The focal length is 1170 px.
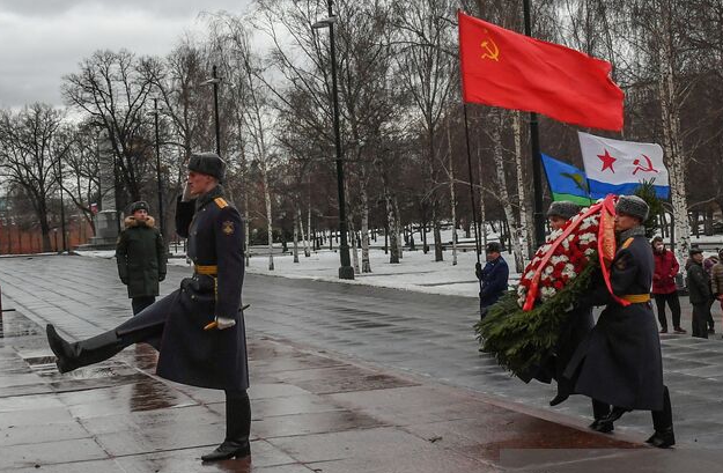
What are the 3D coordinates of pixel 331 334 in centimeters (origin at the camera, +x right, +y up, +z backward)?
(-45, -154, -1877)

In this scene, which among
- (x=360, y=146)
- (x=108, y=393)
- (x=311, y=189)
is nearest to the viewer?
(x=108, y=393)

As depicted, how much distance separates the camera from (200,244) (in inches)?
286

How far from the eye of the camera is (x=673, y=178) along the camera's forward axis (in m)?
30.1

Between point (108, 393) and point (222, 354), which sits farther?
point (108, 393)

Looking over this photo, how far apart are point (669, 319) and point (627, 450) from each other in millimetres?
12012

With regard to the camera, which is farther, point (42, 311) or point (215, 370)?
point (42, 311)

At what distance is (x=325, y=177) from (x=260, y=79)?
41.3ft

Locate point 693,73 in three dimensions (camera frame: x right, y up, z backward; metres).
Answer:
(9.59, 4.71, -32.93)

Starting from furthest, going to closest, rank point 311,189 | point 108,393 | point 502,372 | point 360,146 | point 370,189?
point 311,189 > point 370,189 > point 360,146 > point 502,372 > point 108,393

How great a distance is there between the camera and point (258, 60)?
186 feet

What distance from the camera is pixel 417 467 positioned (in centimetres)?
700

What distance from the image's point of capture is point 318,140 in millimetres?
45942

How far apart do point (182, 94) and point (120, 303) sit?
41844 mm

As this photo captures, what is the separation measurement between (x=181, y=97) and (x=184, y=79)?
3.58 feet

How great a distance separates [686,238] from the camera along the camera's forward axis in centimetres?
2939

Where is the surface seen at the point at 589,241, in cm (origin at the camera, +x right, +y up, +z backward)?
(159, -3, -806)

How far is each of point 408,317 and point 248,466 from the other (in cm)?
1465

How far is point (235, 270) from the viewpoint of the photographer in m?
7.08

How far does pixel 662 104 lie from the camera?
29971 mm

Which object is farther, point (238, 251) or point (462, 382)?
point (462, 382)

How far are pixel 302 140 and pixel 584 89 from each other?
147 feet

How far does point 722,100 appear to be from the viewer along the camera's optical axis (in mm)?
33507
